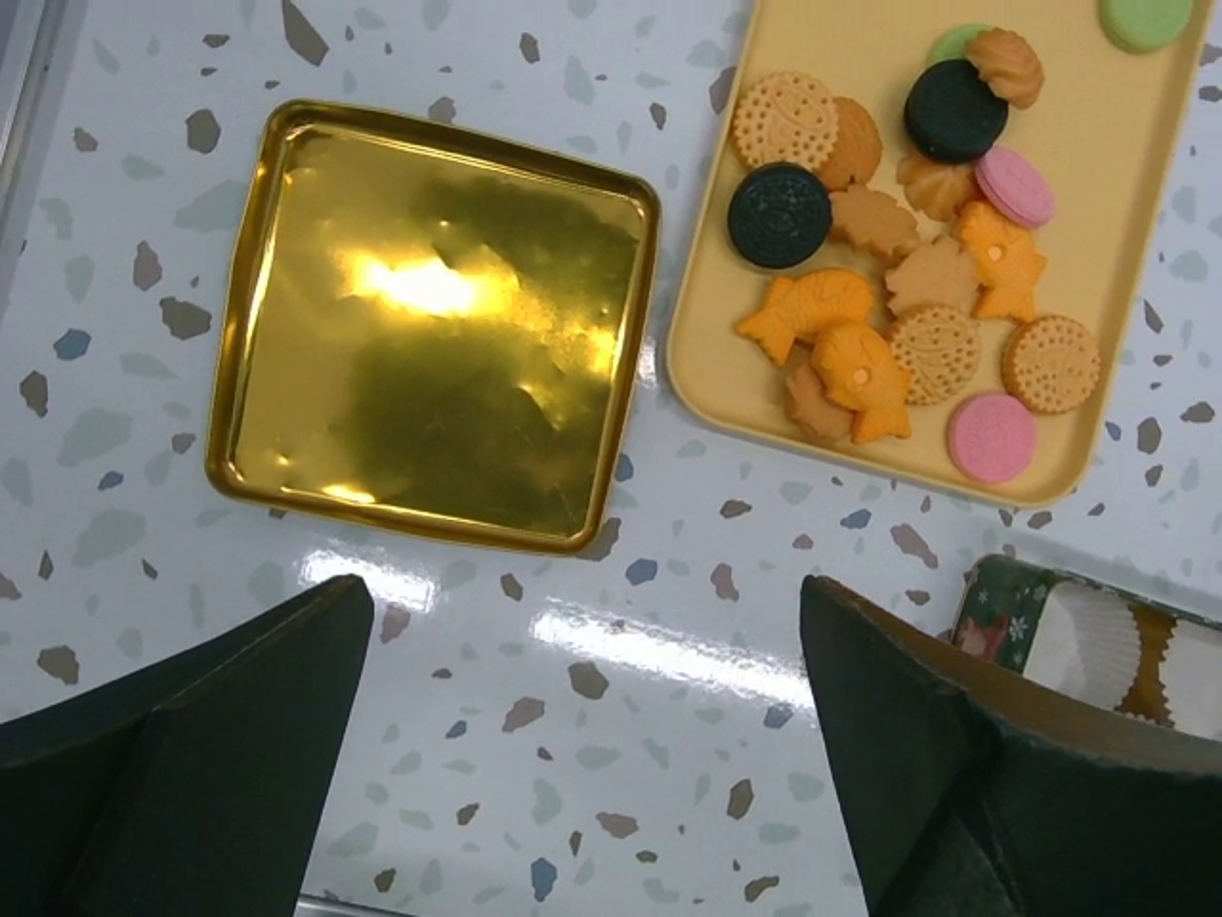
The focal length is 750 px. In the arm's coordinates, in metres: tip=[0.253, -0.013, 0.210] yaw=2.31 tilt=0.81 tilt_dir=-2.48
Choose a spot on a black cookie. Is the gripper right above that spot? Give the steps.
Black cookie: pixel (957, 119)
Going straight down, the gripper lands at: (562, 503)
Gap right in the picture ≈ 0.178 m
Gap up in the picture ≈ 0.176 m
Picture right, in the arm's axes = (cos(yaw), sin(yaw)) = (cos(2.31), sin(2.31)) = (-0.674, 0.739)
Picture up, in the arm's axes = (-sin(yaw), cos(yaw)) = (-0.739, -0.674)
Move = gap right · picture right + gap up · picture up = 0.178 · (-0.674, 0.739) + 0.176 · (-0.739, -0.674) = (-0.250, 0.013) m
Goal = tip + move = (0.253, -0.013) + (-0.250, 0.013) = (0.003, 0.000) m
Distance to move = √((-0.250)² + 0.013²) = 0.250 m
Lined up (within 0.02 m)? 0.250 ≥ 0.02, so no
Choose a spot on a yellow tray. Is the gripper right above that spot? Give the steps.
Yellow tray: pixel (1096, 134)
Going straight down, the gripper lands at: (562, 503)
Gap right in the picture ≈ 0.267 m
Gap up in the picture ≈ 0.184 m
Picture right, in the arm's axes = (cos(yaw), sin(yaw)) = (cos(2.31), sin(2.31)) = (-0.674, 0.739)
Picture up, in the arm's axes = (-sin(yaw), cos(yaw)) = (-0.739, -0.674)
Move = gap right · picture right + gap up · picture up = 0.267 · (-0.674, 0.739) + 0.184 · (-0.739, -0.674) = (-0.316, 0.073) m
Goal = tip + move = (0.253, -0.013) + (-0.316, 0.073) = (-0.063, 0.060) m
Distance to move = √((-0.316)² + 0.073²) = 0.324 m
Lined up (within 0.02 m)? 0.324 ≥ 0.02, so no
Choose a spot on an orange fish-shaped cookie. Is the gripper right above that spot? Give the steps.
Orange fish-shaped cookie: pixel (829, 297)
Going straight down, the gripper lands at: (562, 503)
Gap right in the picture ≈ 0.120 m
Gap up in the picture ≈ 0.095 m
Picture right, in the arm's axes = (cos(yaw), sin(yaw)) = (cos(2.31), sin(2.31)) = (-0.674, 0.739)
Picture up, in the arm's axes = (-sin(yaw), cos(yaw)) = (-0.739, -0.674)
Move = gap right · picture right + gap up · picture up = 0.120 · (-0.674, 0.739) + 0.095 · (-0.739, -0.674) = (-0.151, 0.025) m
Goal = tip + move = (0.253, -0.013) + (-0.151, 0.025) = (0.102, 0.012) m
Distance to move = √((-0.151)² + 0.025²) = 0.153 m
Lined up (within 0.02 m)? 0.153 ≥ 0.02, so no
